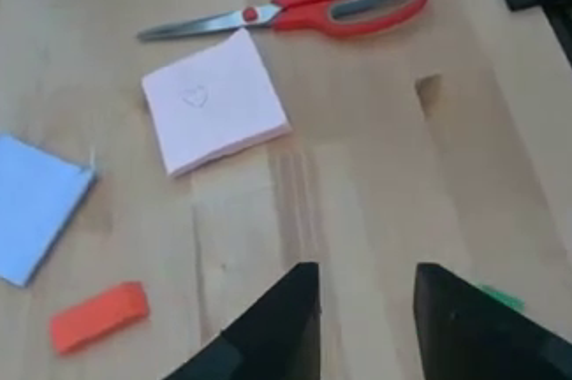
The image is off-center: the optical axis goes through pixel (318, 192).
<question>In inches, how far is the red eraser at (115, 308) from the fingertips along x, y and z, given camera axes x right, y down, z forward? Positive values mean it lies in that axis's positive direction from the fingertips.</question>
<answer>(-4.5, 1.6, 7.2)</answer>
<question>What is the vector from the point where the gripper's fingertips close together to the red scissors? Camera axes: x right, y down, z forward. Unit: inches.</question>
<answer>(0.2, -5.4, 10.2)</answer>
